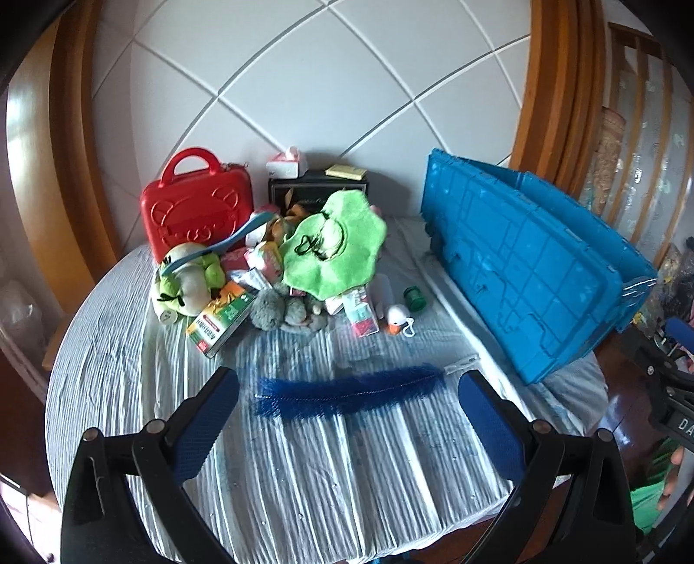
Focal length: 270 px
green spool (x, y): column 415, row 300
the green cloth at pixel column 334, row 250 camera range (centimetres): 46.7
